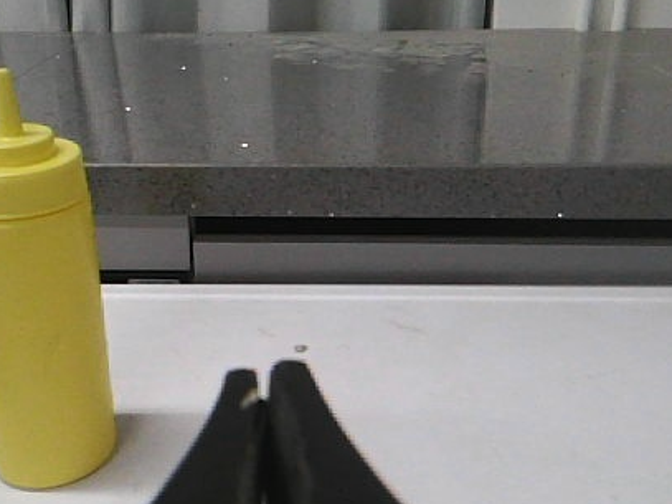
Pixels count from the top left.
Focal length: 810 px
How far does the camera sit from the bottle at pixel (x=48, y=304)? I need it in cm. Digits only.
35.8
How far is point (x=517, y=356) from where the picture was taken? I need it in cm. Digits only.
52.8
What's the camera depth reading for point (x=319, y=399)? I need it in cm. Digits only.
10.1
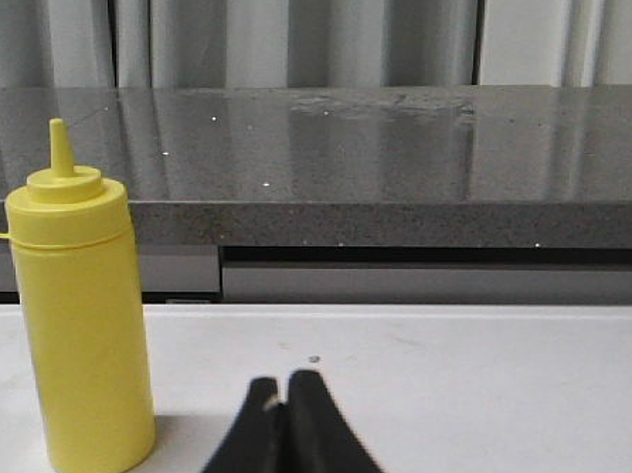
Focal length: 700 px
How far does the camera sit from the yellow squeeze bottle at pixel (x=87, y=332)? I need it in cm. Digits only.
35.9
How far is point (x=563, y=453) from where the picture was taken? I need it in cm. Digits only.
42.6
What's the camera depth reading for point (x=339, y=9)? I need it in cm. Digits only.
117.1
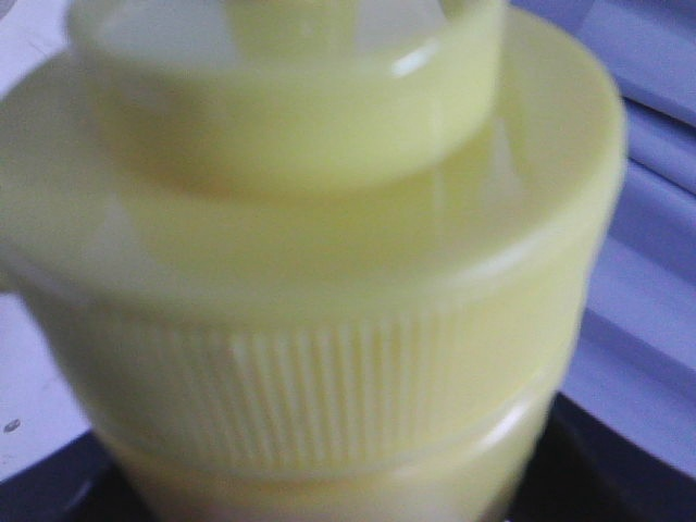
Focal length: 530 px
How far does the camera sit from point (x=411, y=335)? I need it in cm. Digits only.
6.3
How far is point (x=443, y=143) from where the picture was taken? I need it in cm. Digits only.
15.4
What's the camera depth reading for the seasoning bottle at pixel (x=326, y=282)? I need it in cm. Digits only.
6.7
